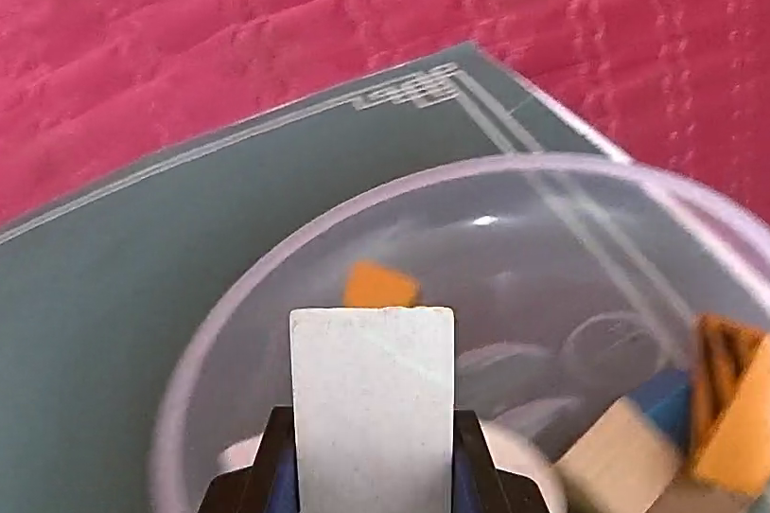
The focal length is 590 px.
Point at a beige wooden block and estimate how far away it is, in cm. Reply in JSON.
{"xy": [622, 462], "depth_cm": 14.2}
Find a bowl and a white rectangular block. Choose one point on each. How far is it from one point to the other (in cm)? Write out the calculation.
Bowl: pixel (575, 270), depth ≈ 23.6 cm
White rectangular block: pixel (370, 373), depth ≈ 10.4 cm
Offset in the image plane ≈ 8.9 cm
Depth offset = 23.6 - 10.4 = 13.2 cm
Total distance = √(offset in the image plane² + depth offset²) = √(8.9² + 13.2²) = 15.9 cm
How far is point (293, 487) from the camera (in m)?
0.101
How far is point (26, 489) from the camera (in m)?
0.224
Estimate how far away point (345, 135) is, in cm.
40.2
